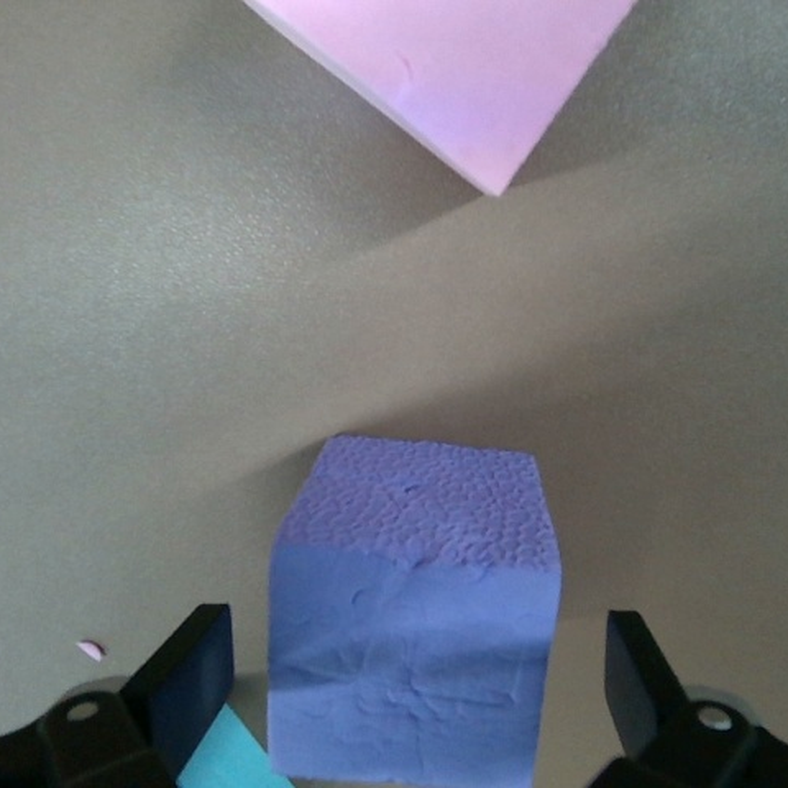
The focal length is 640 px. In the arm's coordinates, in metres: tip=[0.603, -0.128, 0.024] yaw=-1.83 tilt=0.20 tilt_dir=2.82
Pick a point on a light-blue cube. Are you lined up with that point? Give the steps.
Light-blue cube: at (229, 760)
Going straight down, the gripper lands at: (419, 641)
Error right in the image ~ -0.064 m
Error up in the image ~ -0.058 m
Image right, in the arm's axes = (cos(yaw), sin(yaw)) = (cos(-1.83), sin(-1.83)) = (-0.256, -0.967)
Image up, in the arm's axes = (-sin(yaw), cos(yaw)) = (0.967, -0.256)
Move = error right * image right + error up * image up = -0.064 * (-0.256, -0.967) + (-0.058) * (0.967, -0.256) = (-0.040, 0.077) m
New position = tip + move = (0.603, -0.128) + (-0.040, 0.077) = (0.563, -0.051) m
Length of the move = sqrt((-0.040)**2 + 0.077**2) = 0.087 m
Lined up (within 0.02 m)? 0.087 >= 0.02, so no
